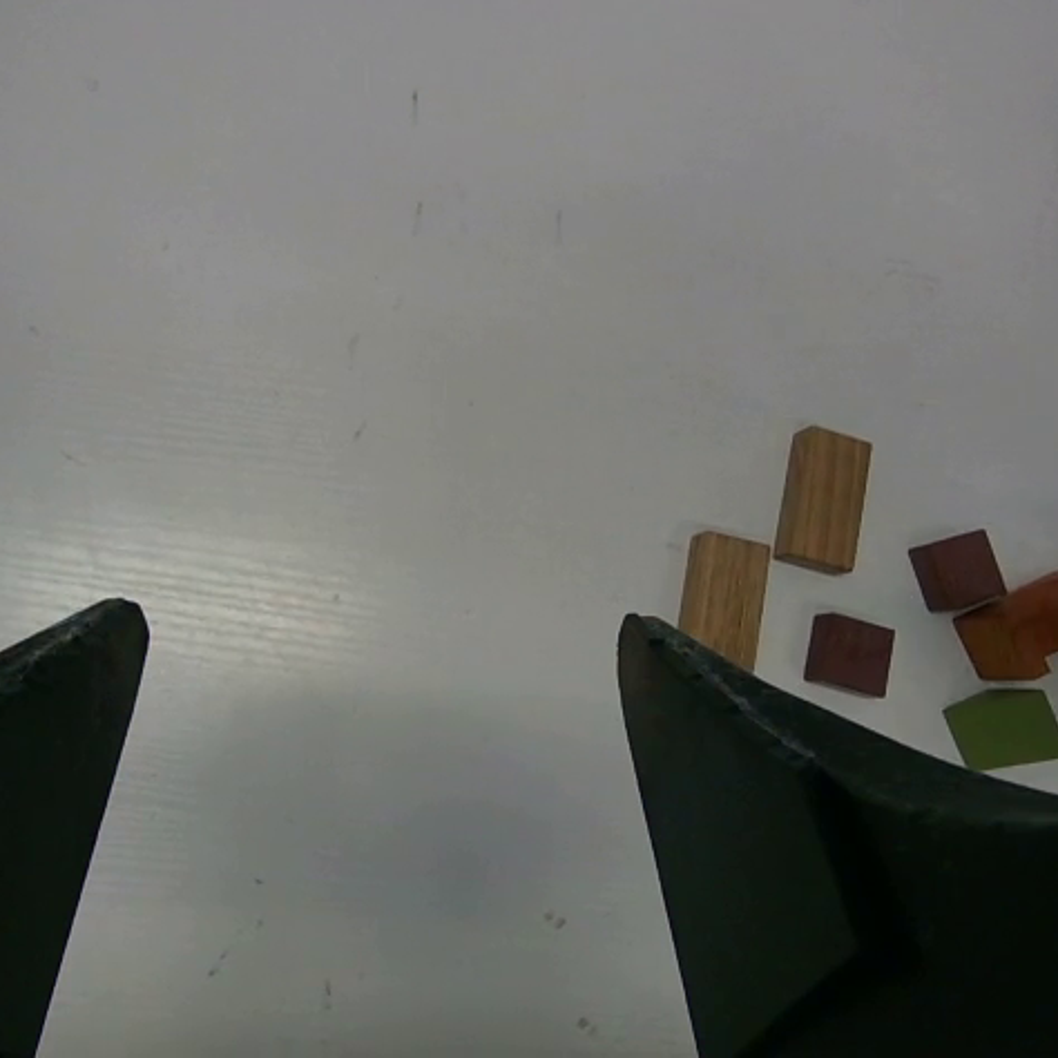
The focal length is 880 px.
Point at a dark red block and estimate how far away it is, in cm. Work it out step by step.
Pixel: (849, 650)
Opposite edges: (811, 647), (890, 661)
Apparent size = sqrt((890 - 811)**2 + (661 - 647)**2) = 80 px
True size ~ 3.3 cm
Depth = focal length * true size / apparent size = 880 * 3.3 / 80 = 36.3 cm
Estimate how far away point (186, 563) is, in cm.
35.2
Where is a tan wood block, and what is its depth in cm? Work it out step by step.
Pixel: (824, 489)
Opposite edges: (812, 568), (835, 433)
Apparent size = sqrt((835 - 812)**2 + (568 - 433)**2) = 137 px
True size ~ 6.0 cm
Depth = focal length * true size / apparent size = 880 * 6.0 / 137 = 38.5 cm
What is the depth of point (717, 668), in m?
0.11
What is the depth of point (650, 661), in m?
0.13
